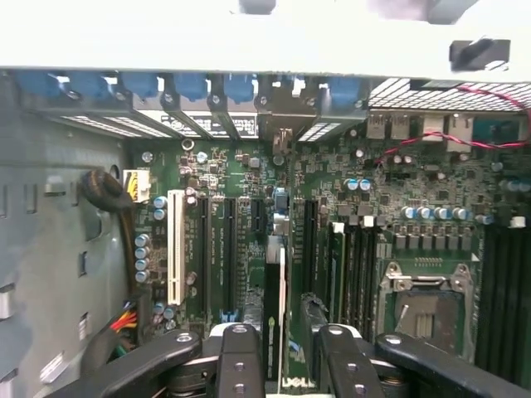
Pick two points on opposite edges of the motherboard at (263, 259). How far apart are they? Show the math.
Physical size ≈ 27.4 cm
Edge pixels: (136, 274), (484, 235)
Size in the image = √((484 − 136)² + (274 − 235)²) = 350 px
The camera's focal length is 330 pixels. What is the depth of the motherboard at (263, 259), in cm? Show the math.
Depth = focal length × physical size / size in the image = 330 × 27.4 / 350 = 25.8 cm
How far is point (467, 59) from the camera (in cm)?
10.0
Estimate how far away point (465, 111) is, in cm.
21.6
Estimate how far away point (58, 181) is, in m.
0.17
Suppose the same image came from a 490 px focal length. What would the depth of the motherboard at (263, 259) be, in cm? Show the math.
Depth = focal length × physical size / size in the image = 490 × 27.4 / 350 = 38.4 cm
